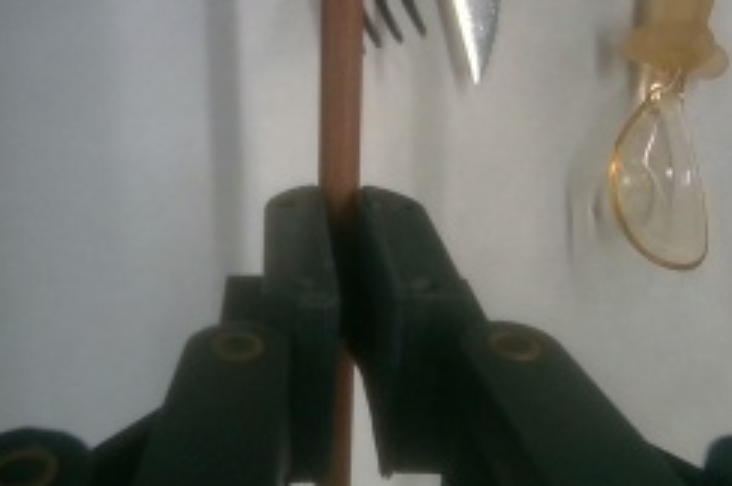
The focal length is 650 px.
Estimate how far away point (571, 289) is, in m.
0.167
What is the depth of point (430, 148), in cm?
16.4
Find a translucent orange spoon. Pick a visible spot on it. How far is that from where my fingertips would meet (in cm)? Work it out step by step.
Where the fingertips would meet: at (332, 233), depth ≈ 11.2 cm
Translucent orange spoon: at (646, 157), depth ≈ 16.8 cm
Ahead = object depth - fingertip depth = 16.8 - 11.2 = 5.6 cm
Right of the fingertips ≈ 8.6 cm
Down from the fingertips ≈ -1.6 cm
Distance = √(ahead² + right² + down²) = √(5.6² + 8.6² + (-1.6)²) = 10.4 cm
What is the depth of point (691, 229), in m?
0.169
